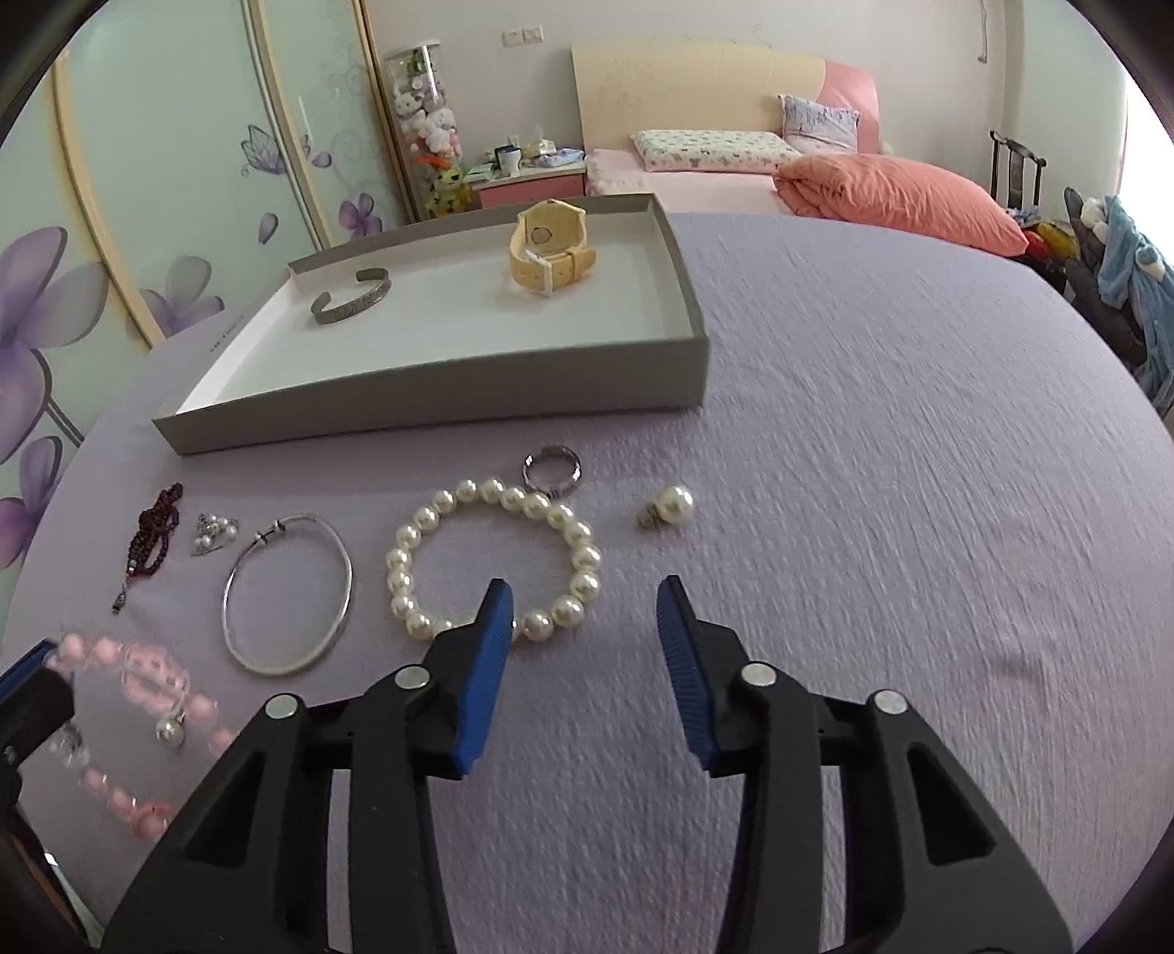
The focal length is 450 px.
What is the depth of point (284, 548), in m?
0.159
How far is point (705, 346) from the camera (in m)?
0.155
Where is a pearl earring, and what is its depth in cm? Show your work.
Position in the image: (670, 508)
Edge pixels: (644, 508), (694, 503)
Span in the image = √((694 − 644)² + (508 − 503)²) = 50 px
Physical span ≈ 1.7 cm
Depth = focal length × physical span ÷ span in the image = 450 × 1.7 ÷ 50 = 15.3 cm
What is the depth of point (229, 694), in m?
0.117
